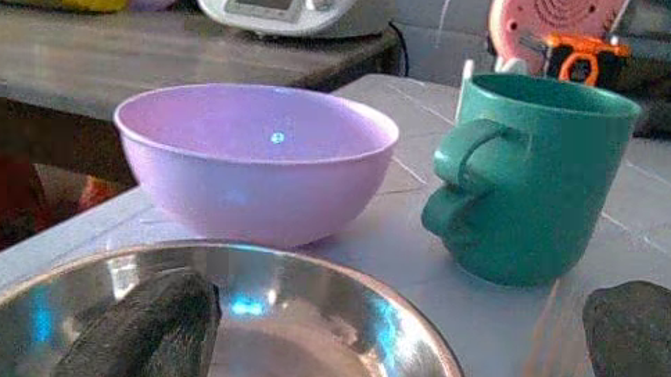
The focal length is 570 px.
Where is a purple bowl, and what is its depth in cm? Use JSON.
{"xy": [289, 180], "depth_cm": 22.9}
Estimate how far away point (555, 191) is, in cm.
25.0
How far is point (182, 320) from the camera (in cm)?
8.2
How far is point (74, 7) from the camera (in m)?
0.91
